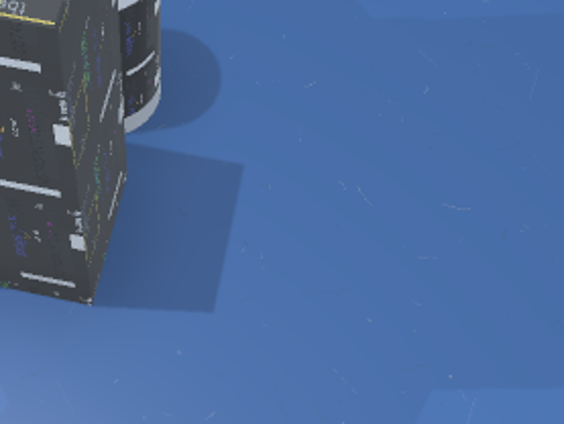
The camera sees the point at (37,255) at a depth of 52 cm.
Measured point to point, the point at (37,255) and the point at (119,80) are 8 cm apart.
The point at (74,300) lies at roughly 55 cm from the camera.
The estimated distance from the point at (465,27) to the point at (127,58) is 20 cm.
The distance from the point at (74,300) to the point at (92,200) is 8 cm.
